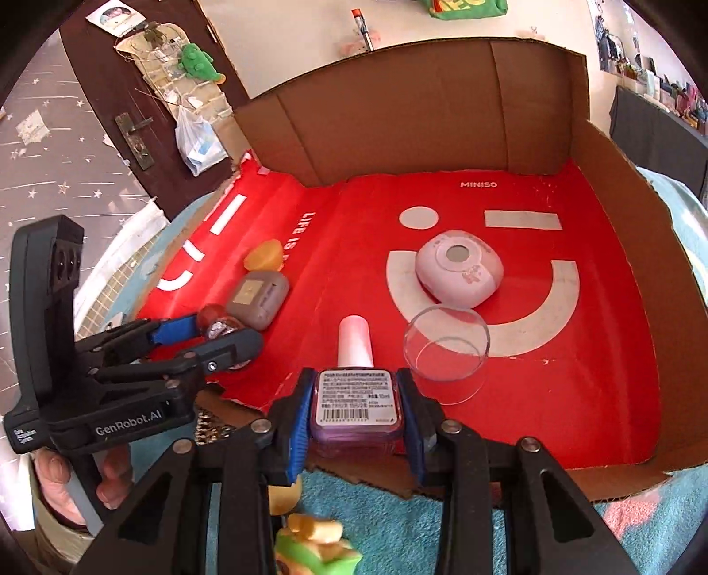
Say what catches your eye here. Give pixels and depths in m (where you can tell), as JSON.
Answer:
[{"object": "lilac nail-polish bottle", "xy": [356, 408], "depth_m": 0.092}, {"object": "clear plastic cup", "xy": [447, 347]}, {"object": "pink rounded case", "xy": [458, 272], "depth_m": 0.140}, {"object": "tray", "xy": [620, 274]}]

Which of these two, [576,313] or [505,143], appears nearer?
[576,313]

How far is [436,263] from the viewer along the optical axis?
0.486ft

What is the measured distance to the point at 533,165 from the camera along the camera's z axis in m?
0.192

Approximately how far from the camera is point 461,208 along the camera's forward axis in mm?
206

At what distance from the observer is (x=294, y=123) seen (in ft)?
0.776

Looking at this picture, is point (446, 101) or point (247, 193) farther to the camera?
point (247, 193)

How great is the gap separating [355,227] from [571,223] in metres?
0.185

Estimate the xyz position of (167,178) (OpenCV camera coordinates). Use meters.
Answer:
(-0.696, -0.477, 0.743)

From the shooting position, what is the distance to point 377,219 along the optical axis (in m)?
0.225

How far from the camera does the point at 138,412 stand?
7.8 centimetres

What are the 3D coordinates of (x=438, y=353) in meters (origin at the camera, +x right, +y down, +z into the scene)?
(0.045, 0.025, 0.142)

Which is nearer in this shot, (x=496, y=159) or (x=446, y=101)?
(x=446, y=101)

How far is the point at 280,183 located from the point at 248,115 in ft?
0.315

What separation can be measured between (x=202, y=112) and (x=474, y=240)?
121.8 cm

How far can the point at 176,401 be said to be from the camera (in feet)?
0.288

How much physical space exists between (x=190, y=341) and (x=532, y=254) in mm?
266

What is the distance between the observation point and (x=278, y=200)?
0.928 ft
